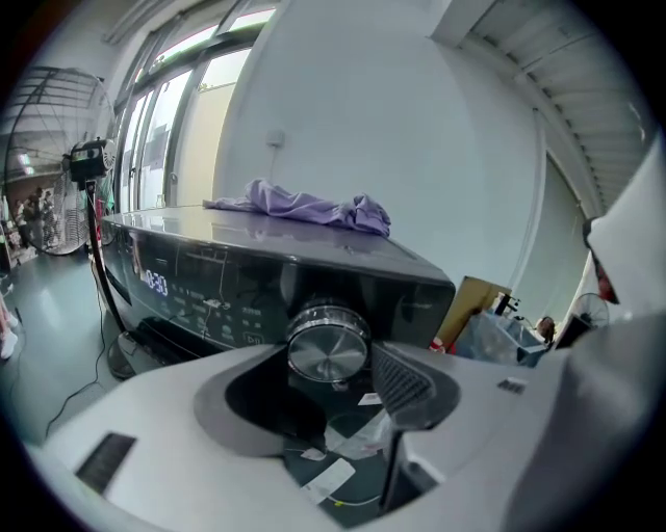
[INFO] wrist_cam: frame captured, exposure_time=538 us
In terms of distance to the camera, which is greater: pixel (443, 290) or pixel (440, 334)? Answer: I think pixel (440, 334).
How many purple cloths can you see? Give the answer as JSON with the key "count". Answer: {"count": 1}
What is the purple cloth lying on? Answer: The top of a dark appliance
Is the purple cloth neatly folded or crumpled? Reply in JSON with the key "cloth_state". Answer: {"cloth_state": "crumpled"}
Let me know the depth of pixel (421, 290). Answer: That's 0.110 m.
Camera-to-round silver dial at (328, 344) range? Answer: It's 0.111 m away.
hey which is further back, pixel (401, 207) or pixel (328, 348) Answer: That would be pixel (401, 207).
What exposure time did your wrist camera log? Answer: 538 us
